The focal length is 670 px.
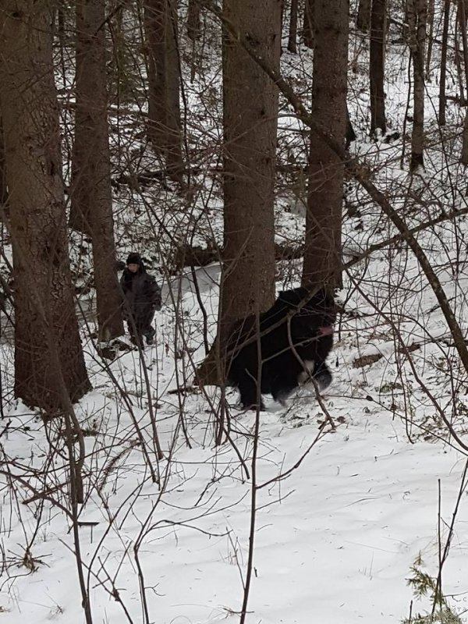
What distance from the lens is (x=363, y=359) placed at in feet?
25.5

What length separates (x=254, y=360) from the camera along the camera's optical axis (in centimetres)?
644

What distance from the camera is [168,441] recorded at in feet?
18.4

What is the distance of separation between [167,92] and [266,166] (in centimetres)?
691

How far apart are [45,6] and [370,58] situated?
15451 mm

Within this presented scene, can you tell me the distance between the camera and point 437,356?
24.1 feet

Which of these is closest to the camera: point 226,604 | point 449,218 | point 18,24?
point 226,604

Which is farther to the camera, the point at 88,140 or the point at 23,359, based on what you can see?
the point at 88,140

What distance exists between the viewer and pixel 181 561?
3.35 m

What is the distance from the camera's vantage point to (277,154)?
7.28 meters

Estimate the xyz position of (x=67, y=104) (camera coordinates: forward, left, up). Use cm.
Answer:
(619, 154, 191)

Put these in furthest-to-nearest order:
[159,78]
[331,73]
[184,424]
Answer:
[159,78] > [331,73] > [184,424]

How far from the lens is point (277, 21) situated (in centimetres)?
686

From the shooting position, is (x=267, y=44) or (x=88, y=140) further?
(x=88, y=140)

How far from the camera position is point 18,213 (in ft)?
21.9

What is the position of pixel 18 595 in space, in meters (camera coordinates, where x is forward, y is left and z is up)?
(3.16, 1.02, -1.34)

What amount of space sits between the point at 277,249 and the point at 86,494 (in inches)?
349

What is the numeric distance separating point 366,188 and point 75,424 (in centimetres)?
216

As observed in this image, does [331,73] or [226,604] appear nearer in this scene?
[226,604]

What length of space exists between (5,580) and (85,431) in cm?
289

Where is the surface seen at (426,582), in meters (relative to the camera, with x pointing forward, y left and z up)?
(2.23, -0.64, -0.90)

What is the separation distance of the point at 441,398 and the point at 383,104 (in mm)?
16582

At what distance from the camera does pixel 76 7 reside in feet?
31.1
